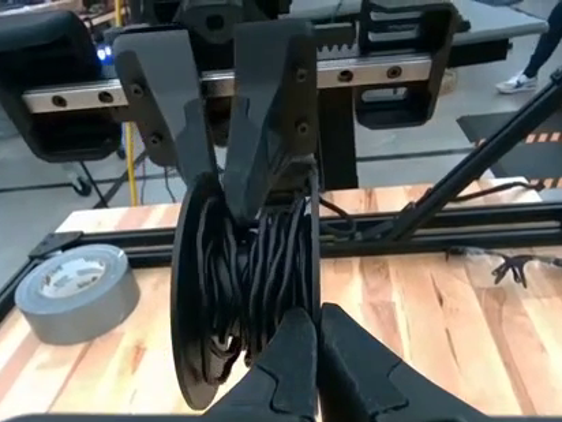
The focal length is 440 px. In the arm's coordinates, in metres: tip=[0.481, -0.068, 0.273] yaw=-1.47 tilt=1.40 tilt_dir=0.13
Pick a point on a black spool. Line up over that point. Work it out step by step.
Black spool: pixel (243, 266)
Spot straight below the gripper: below the image
Offset right in the image ≈ -0.019 m
Offset up in the image ≈ 0.027 m
Image right, in the arm's axes = (cos(yaw), sin(yaw)) = (cos(-1.47), sin(-1.47)) = (0.101, -0.995)
Image up, in the arm's axes = (-sin(yaw), cos(yaw)) = (0.995, 0.101)
Move = offset right × image right + offset up × image up = -0.019 × (0.101, -0.995) + 0.027 × (0.995, 0.101) = (0.025, 0.022) m
Target = tip + move = (0.481, -0.068) + (0.025, 0.022) = (0.506, -0.046) m
Length of the move = √(0.025² + 0.022²) = 0.033 m
Already lined up (within 0.02 m)? 0.033 ≥ 0.02, so no
